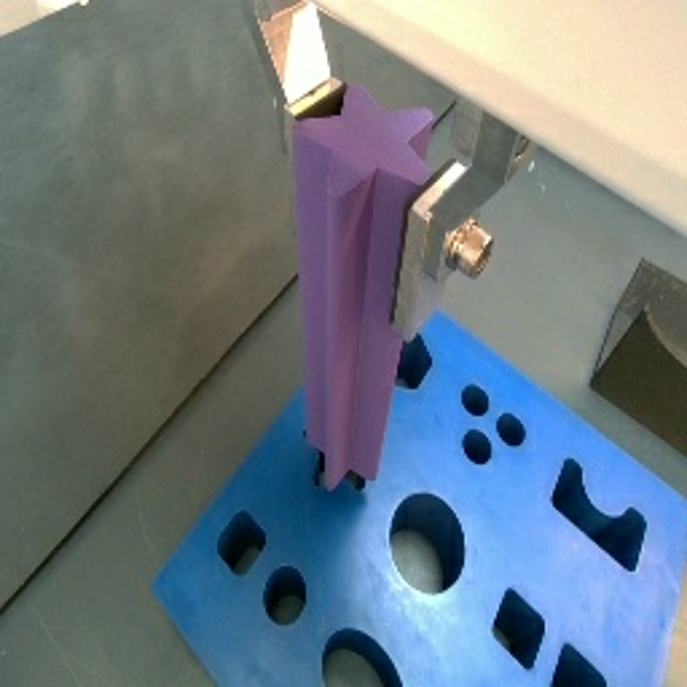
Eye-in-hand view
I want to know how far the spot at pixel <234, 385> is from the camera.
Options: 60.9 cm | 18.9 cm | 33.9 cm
33.9 cm
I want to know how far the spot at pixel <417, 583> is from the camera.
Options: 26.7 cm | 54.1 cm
26.7 cm
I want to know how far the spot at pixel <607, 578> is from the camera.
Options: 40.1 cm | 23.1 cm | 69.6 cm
23.1 cm
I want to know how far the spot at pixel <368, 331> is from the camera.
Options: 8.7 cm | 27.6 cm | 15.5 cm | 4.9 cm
15.5 cm
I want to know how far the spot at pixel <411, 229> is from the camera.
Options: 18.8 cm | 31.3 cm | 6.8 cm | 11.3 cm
11.3 cm
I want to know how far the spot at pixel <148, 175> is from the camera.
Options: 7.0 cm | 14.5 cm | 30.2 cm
30.2 cm
